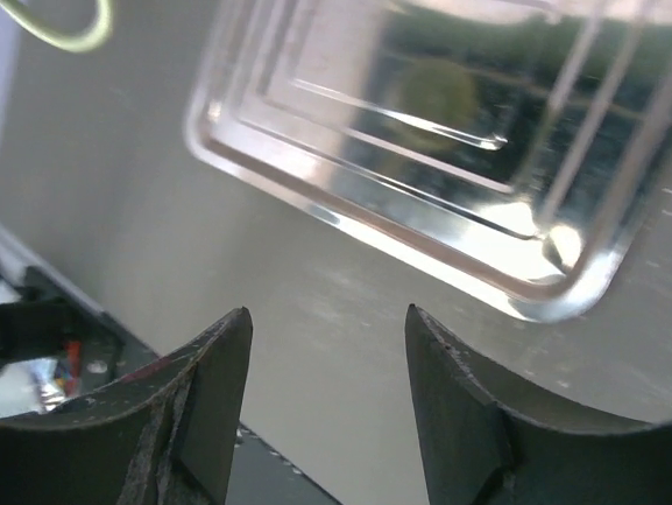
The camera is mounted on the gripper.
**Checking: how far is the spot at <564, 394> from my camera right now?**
25.8 cm

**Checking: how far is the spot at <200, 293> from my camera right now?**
40.9 cm

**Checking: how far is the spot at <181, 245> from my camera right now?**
42.3 cm

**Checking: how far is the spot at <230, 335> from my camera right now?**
11.9 cm

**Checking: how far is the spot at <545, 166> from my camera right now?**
26.5 cm

